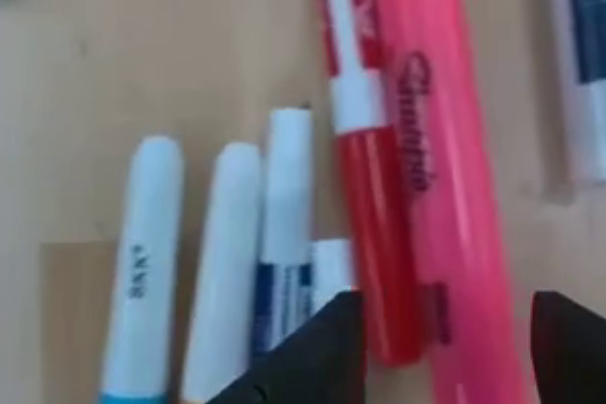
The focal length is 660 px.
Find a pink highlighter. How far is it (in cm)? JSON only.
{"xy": [480, 396], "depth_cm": 12.2}
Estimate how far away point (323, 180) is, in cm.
13.7
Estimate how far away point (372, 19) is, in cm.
12.9
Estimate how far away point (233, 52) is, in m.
0.139
